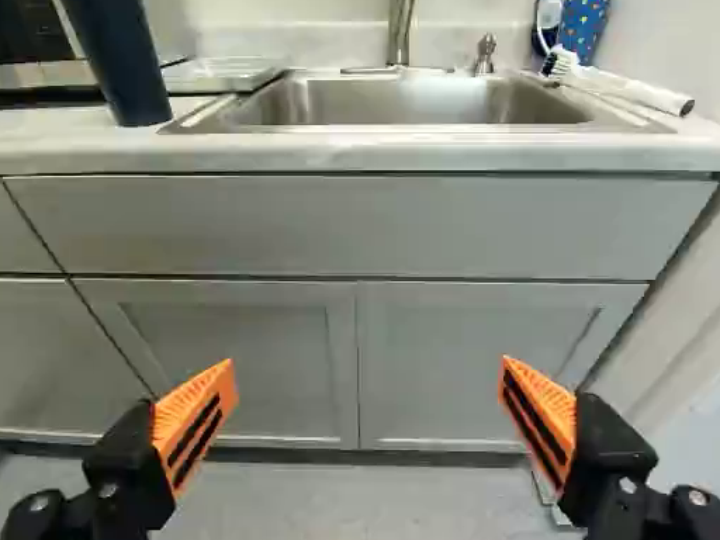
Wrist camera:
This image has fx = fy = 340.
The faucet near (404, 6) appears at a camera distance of 27.6 inches.
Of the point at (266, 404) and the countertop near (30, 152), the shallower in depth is the countertop near (30, 152).
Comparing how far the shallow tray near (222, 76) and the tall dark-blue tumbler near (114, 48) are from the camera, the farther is the shallow tray.
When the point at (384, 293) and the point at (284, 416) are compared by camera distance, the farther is the point at (284, 416).
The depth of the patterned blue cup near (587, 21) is 26.5 inches.
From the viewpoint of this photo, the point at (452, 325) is 22.9 inches away.
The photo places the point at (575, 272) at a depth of 19.7 inches.
